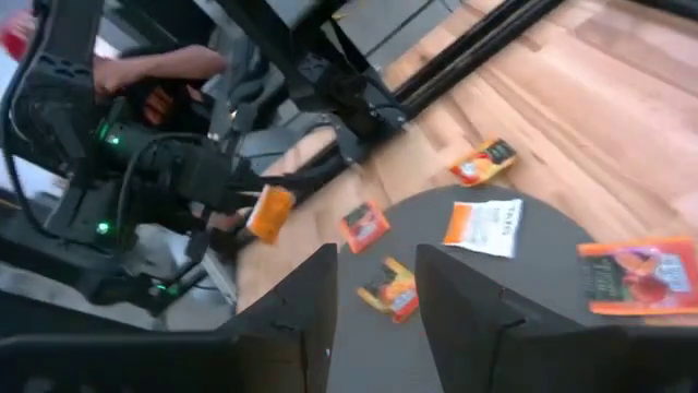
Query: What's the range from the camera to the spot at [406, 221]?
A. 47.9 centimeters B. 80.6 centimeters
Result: A
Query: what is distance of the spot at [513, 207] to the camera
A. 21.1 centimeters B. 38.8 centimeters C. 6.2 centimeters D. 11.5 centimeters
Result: B
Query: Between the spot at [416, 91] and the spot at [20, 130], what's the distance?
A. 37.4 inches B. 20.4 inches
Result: B
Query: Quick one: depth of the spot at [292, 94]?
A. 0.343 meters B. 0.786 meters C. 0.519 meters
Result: C
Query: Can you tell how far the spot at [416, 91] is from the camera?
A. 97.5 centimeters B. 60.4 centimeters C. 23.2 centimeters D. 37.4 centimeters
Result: B
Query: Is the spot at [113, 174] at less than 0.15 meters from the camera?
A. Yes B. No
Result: B
